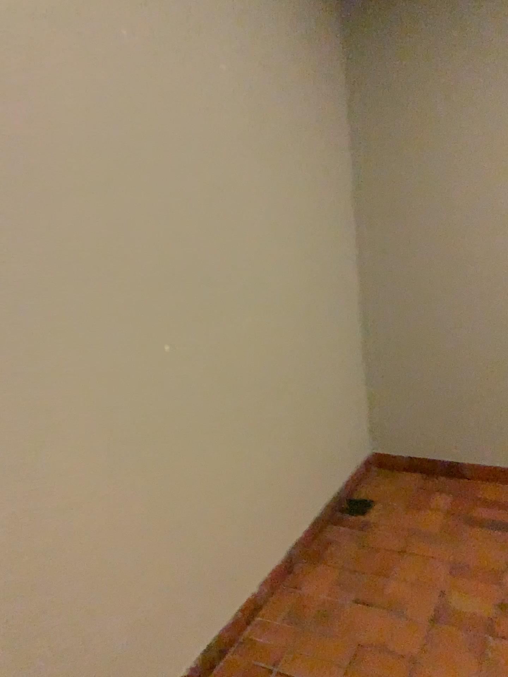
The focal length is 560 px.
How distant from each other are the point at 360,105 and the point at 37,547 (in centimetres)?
259

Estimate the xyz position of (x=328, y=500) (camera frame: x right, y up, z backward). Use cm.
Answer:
(38, -86, -288)

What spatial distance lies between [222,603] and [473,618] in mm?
883

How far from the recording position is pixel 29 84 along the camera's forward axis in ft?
4.25

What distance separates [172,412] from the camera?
69.3 inches

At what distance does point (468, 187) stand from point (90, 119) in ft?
6.51

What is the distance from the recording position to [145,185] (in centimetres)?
165

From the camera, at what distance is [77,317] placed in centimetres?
141

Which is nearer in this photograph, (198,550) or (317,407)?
(198,550)

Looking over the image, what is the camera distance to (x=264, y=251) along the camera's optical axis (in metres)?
2.33

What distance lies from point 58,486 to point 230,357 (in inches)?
34.0

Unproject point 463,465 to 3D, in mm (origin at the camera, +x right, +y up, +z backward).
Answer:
(1147, -734, -3082)

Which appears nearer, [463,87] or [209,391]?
[209,391]

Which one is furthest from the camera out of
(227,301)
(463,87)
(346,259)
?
(346,259)

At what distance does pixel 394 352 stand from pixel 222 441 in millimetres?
1446

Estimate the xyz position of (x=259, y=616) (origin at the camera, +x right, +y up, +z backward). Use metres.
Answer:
(0.02, -1.05, -2.08)

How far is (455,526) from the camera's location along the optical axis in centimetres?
256

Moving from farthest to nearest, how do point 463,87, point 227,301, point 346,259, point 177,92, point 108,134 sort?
1. point 346,259
2. point 463,87
3. point 227,301
4. point 177,92
5. point 108,134

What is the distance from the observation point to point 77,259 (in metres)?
1.41

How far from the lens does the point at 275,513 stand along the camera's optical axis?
94.7 inches

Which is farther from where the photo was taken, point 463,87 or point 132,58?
point 463,87

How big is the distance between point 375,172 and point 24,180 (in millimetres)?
2124

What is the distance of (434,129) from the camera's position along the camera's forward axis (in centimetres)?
280
